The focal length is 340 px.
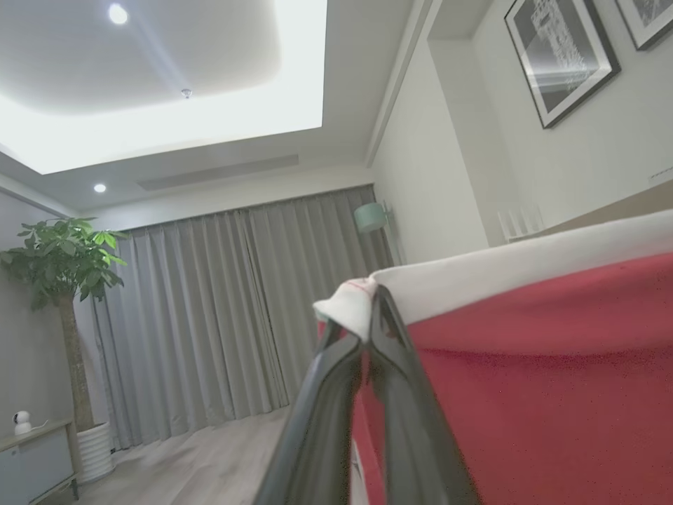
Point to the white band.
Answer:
(545,263)

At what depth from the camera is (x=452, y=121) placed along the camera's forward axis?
187.5cm

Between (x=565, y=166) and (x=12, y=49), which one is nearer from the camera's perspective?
(x=565, y=166)

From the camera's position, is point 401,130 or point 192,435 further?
point 192,435

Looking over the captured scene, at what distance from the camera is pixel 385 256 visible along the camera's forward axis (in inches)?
142.57

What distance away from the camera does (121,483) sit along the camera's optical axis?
7.241 feet

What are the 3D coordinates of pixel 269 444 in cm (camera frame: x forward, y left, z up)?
(228.6, 45.1, -129.6)

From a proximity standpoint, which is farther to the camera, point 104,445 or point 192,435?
point 192,435

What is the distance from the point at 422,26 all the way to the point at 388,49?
1.155ft

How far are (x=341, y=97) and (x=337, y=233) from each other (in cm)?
136.8

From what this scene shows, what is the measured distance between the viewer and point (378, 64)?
2.430m

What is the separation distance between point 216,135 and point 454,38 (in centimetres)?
189.9

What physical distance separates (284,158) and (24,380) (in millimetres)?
2628

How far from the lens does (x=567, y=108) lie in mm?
1380

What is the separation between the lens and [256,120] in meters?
2.862

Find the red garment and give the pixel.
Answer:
(614, 365)

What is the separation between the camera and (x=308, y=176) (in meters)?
3.689

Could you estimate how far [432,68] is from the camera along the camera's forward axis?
1986 mm

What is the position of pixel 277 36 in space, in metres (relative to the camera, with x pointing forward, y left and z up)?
(2.124, 0.348, 1.298)
